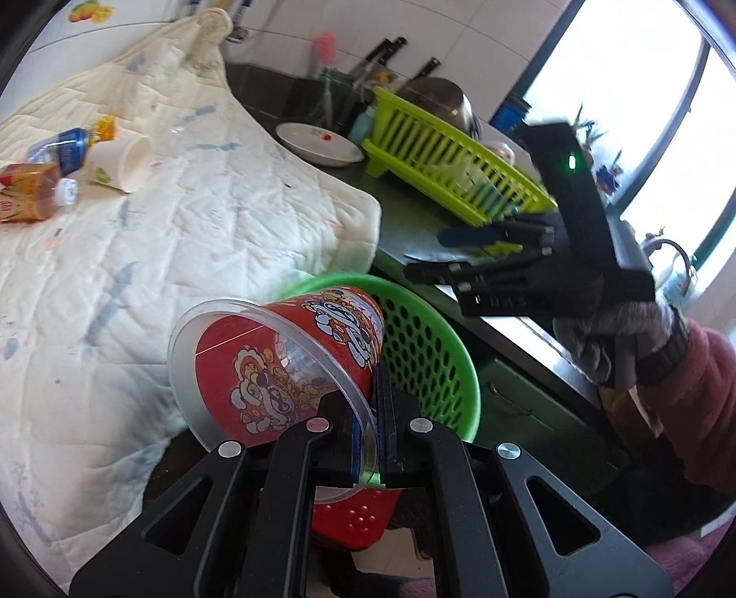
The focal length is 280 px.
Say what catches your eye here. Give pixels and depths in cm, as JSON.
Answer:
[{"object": "red noodle cup", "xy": [284, 364], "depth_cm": 13.6}]

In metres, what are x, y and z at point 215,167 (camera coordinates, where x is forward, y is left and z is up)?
(0.335, 0.223, 0.187)

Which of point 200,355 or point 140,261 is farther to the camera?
point 140,261

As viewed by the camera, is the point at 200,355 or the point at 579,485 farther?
the point at 579,485

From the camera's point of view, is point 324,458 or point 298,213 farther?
point 298,213

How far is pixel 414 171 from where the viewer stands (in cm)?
50.3

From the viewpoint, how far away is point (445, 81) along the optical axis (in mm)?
445

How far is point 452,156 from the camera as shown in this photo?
1.554ft

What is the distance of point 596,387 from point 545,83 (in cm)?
87.3

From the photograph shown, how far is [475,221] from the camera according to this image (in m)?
0.51

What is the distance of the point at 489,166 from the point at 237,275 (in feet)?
1.50

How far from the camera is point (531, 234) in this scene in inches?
7.48

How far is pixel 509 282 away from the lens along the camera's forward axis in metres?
0.14

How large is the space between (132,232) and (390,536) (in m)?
1.02

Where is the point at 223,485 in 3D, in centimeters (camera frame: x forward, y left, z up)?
(5.1, 3.6, -4.6)

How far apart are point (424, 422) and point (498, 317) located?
94 mm

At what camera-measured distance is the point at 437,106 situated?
1.454 feet

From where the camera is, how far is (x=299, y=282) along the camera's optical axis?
32.2 cm
